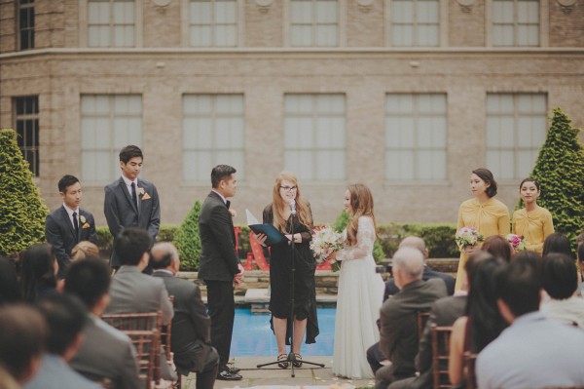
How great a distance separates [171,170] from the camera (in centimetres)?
2162

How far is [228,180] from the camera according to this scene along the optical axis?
7.85m

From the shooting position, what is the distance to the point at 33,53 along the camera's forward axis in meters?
21.9

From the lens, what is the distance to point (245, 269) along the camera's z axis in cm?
1645

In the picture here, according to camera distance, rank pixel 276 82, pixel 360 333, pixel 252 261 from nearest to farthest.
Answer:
1. pixel 360 333
2. pixel 252 261
3. pixel 276 82

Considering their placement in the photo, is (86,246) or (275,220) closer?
(86,246)

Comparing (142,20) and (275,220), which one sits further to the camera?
(142,20)

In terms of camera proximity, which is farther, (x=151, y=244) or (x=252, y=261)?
(x=252, y=261)

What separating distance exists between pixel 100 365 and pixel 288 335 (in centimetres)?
487

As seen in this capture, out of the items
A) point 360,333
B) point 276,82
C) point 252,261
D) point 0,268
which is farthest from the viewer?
point 276,82

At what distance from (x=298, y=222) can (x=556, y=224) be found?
8174 mm

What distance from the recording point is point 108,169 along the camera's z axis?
72.0ft

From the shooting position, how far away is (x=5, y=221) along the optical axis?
13609 mm

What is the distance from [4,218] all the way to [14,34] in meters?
11.1

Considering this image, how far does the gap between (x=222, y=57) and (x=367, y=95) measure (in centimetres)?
453

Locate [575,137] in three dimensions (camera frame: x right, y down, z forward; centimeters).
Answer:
(619, -123, 1550)

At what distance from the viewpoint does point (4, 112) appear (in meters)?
22.5

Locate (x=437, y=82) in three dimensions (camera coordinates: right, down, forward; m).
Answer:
(4.42, -3.40, 21.59)

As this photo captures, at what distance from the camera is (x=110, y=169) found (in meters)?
22.0

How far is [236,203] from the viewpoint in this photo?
2152 cm

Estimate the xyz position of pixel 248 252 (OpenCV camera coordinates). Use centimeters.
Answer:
(-107, 144, 1755)

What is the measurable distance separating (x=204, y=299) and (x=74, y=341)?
11.4 meters

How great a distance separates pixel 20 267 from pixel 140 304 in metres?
1.17
